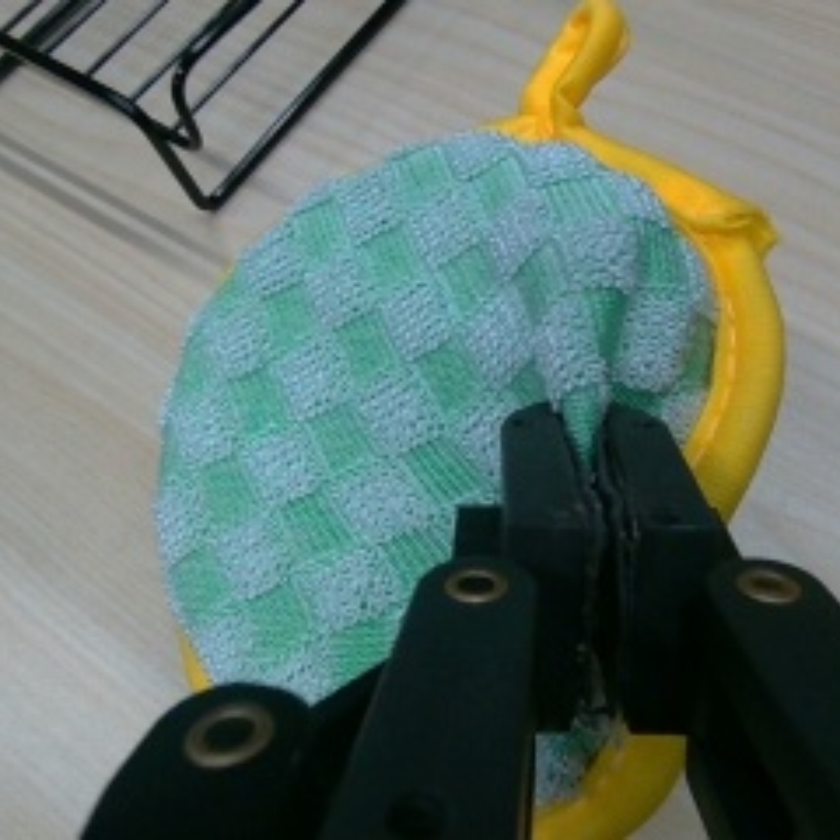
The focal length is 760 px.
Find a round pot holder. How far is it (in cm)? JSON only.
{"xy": [519, 271], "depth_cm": 12.2}
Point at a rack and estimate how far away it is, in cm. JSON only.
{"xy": [106, 43], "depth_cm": 27.1}
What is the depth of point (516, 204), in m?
0.129
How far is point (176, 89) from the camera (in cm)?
21.8
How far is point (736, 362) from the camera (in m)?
0.132
